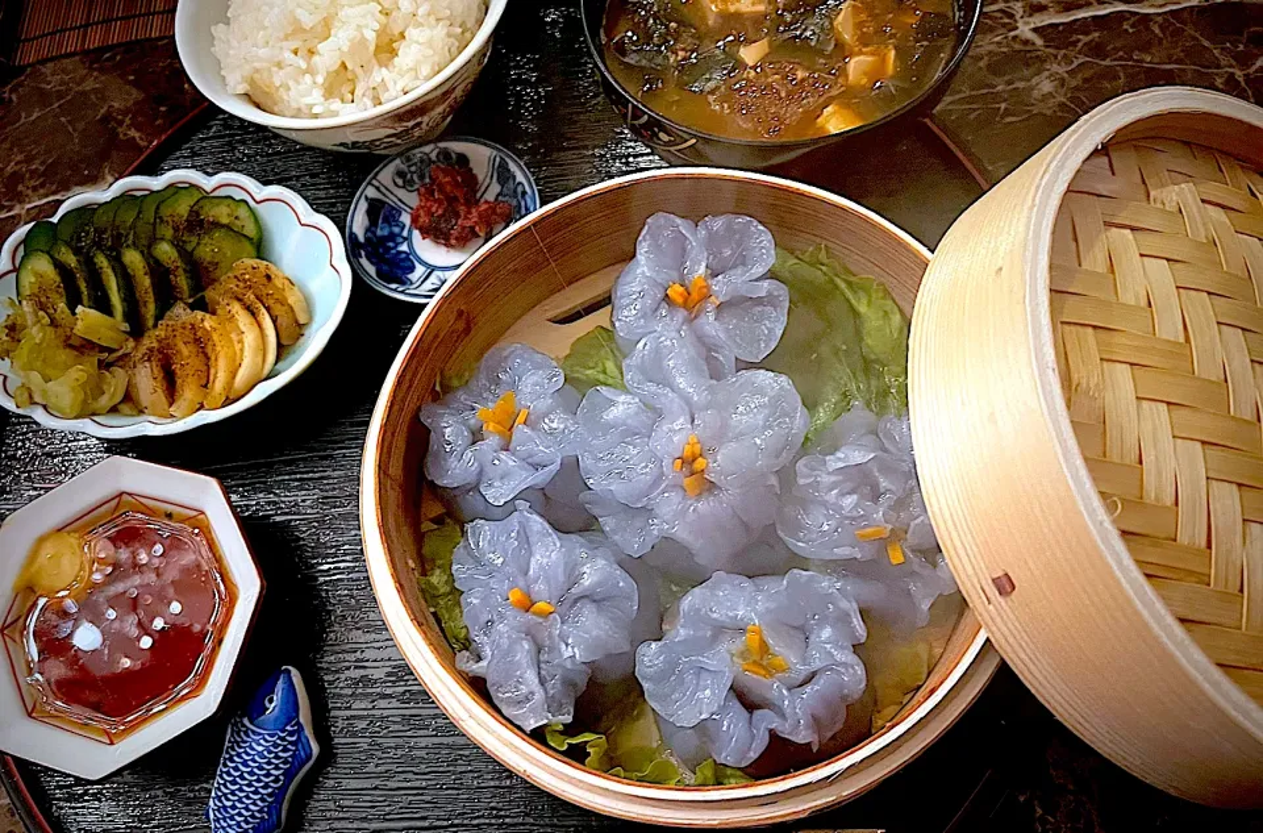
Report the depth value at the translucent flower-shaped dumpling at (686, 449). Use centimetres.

~37.0 centimetres

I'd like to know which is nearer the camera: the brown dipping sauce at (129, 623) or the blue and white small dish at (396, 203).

The brown dipping sauce

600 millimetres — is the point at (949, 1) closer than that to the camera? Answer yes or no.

Yes

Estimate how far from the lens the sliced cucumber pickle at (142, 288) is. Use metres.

~0.441 metres

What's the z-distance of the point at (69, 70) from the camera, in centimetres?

~53.0 centimetres

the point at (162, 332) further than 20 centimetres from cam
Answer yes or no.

Yes

